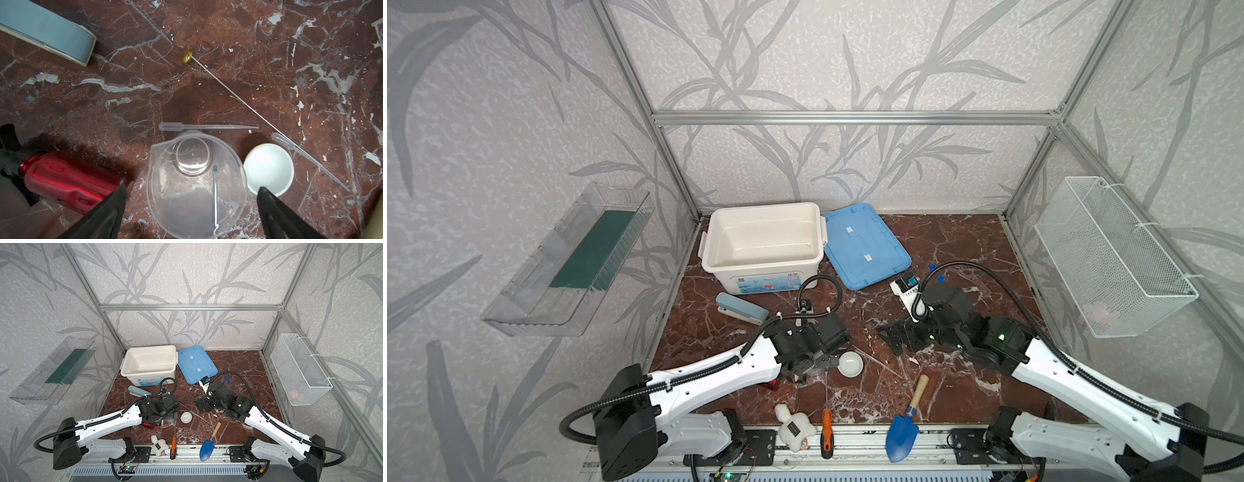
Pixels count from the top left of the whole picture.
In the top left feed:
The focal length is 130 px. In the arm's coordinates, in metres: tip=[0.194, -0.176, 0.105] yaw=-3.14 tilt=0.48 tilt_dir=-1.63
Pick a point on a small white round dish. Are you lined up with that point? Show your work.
Small white round dish: pixel (269, 169)
Where the gripper would land: (186, 157)
Offset right in the image ≈ 0.112 m
Offset up in the image ≈ -0.013 m
Image right, in the arm's axes = (cos(yaw), sin(yaw)) = (cos(-3.14), sin(-3.14)) = (-1.000, -0.002)
Image up, in the arm's axes = (-sin(yaw), cos(yaw)) = (0.002, -1.000)
Move = offset right × image right + offset up × image up = 0.112 × (-1.000, -0.002) + (-0.013) × (0.002, -1.000) = (-0.112, 0.013) m
Goal = tip + move = (0.194, -0.176) + (-0.112, 0.013) = (0.082, -0.163) m
Distance to move = √((-0.112)² + 0.013²) = 0.113 m
Lined up (within 0.02 m)? 0.113 ≥ 0.02, so no
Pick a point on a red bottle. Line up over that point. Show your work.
Red bottle: pixel (68, 179)
Where the gripper would land: (186, 157)
Offset right in the image ≈ -0.136 m
Offset up in the image ≈ -0.014 m
Image right, in the arm's axes = (cos(yaw), sin(yaw)) = (cos(-3.14), sin(-3.14)) = (-1.000, -0.002)
Image up, in the arm's axes = (-sin(yaw), cos(yaw)) = (0.002, -1.000)
Move = offset right × image right + offset up × image up = -0.136 × (-1.000, -0.002) + (-0.014) × (0.002, -1.000) = (0.136, 0.014) m
Goal = tip + move = (0.194, -0.176) + (0.136, 0.014) = (0.330, -0.162) m
Distance to move = √(0.136² + 0.014²) = 0.137 m
Lined up already (within 0.02 m)? 0.137 ≥ 0.02, so no
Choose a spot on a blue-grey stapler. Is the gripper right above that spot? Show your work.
Blue-grey stapler: pixel (41, 27)
Where the gripper would land: (186, 157)
Offset right in the image ≈ -0.157 m
Offset up in the image ≈ 0.143 m
Image right, in the arm's axes = (cos(yaw), sin(yaw)) = (cos(-3.14), sin(-3.14)) = (-1.000, -0.002)
Image up, in the arm's axes = (-sin(yaw), cos(yaw)) = (0.002, -1.000)
Move = offset right × image right + offset up × image up = -0.157 × (-1.000, -0.002) + 0.143 × (0.002, -1.000) = (0.157, -0.143) m
Goal = tip + move = (0.194, -0.176) + (0.157, -0.143) = (0.351, -0.319) m
Distance to move = √(0.157² + (-0.143)²) = 0.212 m
Lined up (within 0.02 m)? 0.212 ≥ 0.02, so no
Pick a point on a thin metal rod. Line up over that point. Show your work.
Thin metal rod: pixel (225, 86)
Where the gripper would land: (186, 157)
Offset right in the image ≈ 0.054 m
Offset up in the image ≈ 0.095 m
Image right, in the arm's axes = (cos(yaw), sin(yaw)) = (cos(-3.14), sin(-3.14)) = (-1.000, -0.002)
Image up, in the arm's axes = (-sin(yaw), cos(yaw)) = (0.002, -1.000)
Move = offset right × image right + offset up × image up = 0.054 × (-1.000, -0.002) + 0.095 × (0.002, -1.000) = (-0.054, -0.095) m
Goal = tip + move = (0.194, -0.176) + (-0.054, -0.095) = (0.140, -0.271) m
Distance to move = √((-0.054)² + (-0.095)²) = 0.109 m
Lined up already (within 0.02 m)? 0.109 ≥ 0.02, so no
